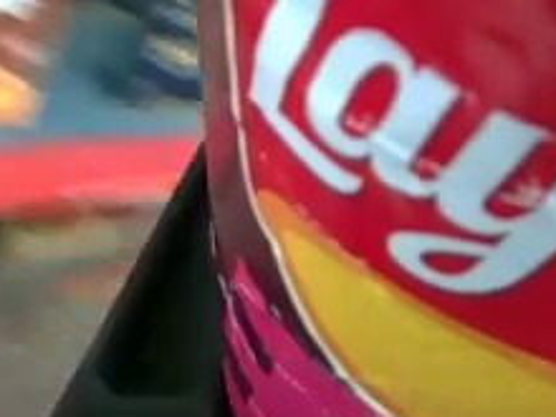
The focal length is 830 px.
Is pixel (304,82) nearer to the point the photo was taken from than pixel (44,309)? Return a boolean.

true

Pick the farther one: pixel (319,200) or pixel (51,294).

pixel (51,294)

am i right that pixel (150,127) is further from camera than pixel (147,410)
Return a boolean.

true

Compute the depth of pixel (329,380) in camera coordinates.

about 0.065 m

